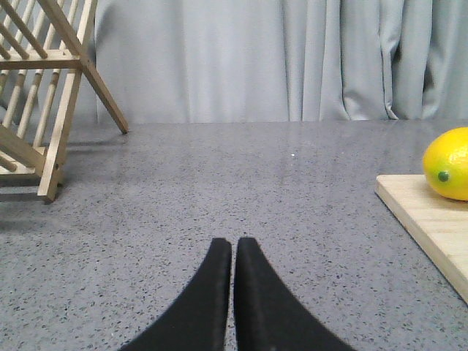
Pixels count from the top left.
> What's the lateral misalignment of the lemon at (x=448, y=164) relative to the jaws? Tell me briefly.
18.1 cm to the right, more or less.
> What distance along the pointing axis separates the jaws from the lemon at (x=448, y=164)? Answer in a sentence.
It's 18.3 cm.
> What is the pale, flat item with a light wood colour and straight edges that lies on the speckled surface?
A wooden board
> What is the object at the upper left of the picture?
A slatted wooden rack
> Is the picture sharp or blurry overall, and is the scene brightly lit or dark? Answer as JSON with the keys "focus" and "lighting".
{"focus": "sharp", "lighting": "brightly lit"}
